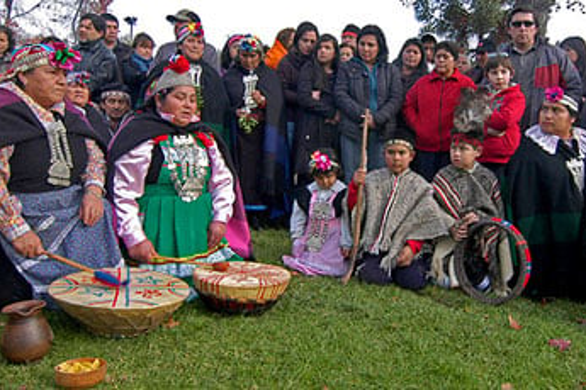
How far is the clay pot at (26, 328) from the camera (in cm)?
298.6
